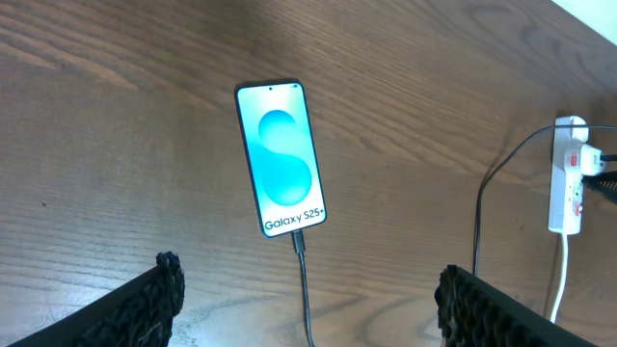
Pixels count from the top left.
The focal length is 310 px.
Right now, the phone located at (271,100) is 10.1 in from the gripper tips.
